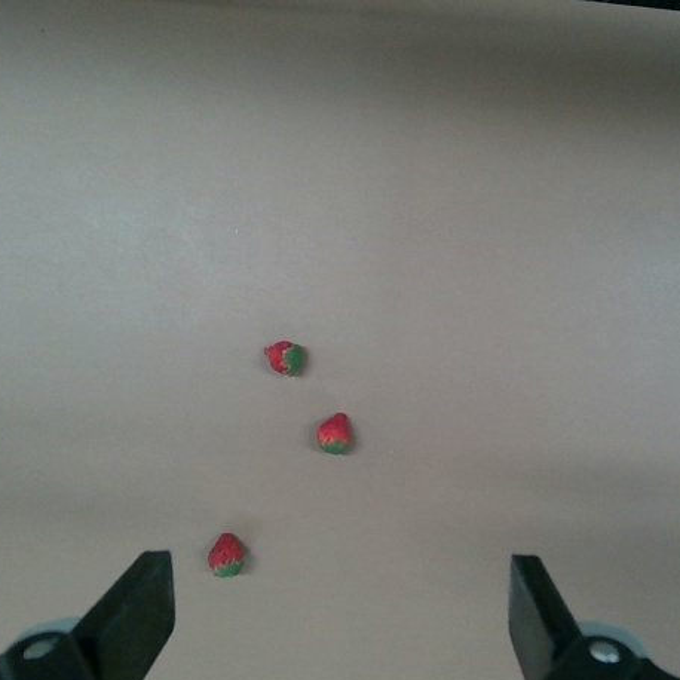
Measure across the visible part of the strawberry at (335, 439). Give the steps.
Actual size ≈ 3.6 cm
Edges: (335, 414), (335, 453)
Apparent size = 453 - 414 = 39 px
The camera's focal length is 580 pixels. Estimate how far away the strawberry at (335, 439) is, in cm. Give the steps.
Depth = focal length × actual size / apparent size = 580 × 3.6 / 39 = 53.5 cm
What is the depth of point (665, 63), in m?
0.53
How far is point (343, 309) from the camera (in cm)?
54.6
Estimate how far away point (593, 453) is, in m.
0.54
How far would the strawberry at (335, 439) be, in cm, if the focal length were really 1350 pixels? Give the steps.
Depth = focal length × actual size / apparent size = 1350 × 3.6 / 39 = 124.6 cm
